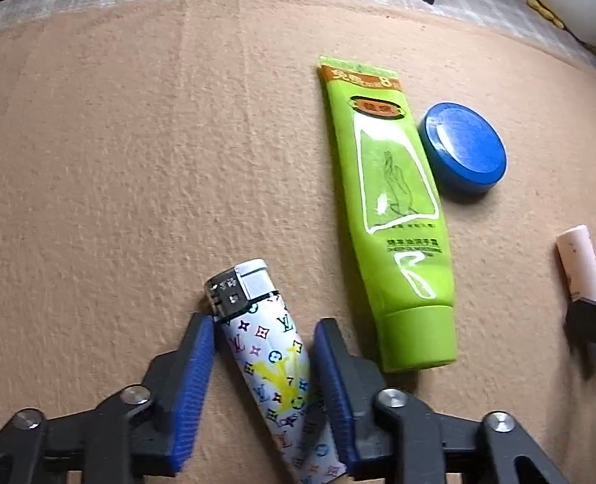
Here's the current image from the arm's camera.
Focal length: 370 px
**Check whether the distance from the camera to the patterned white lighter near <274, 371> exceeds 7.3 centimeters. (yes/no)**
Yes

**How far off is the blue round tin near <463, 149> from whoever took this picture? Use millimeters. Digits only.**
161

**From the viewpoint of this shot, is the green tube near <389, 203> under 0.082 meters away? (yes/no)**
No

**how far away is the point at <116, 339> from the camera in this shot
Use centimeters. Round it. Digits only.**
12

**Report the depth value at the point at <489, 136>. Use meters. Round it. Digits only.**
0.17

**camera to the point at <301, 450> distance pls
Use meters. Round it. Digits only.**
0.11

